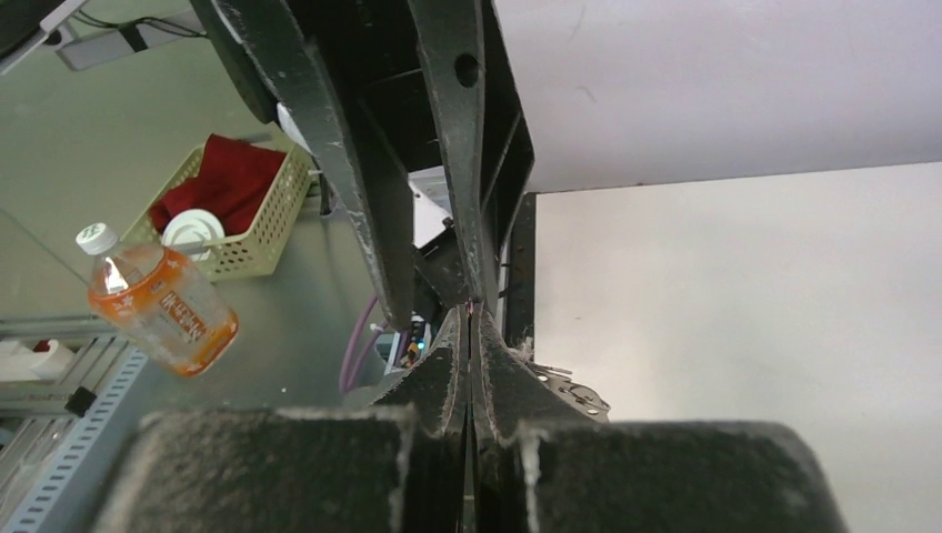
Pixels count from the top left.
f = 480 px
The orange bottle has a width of ten centimetres.
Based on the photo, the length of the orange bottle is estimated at nineteen centimetres.
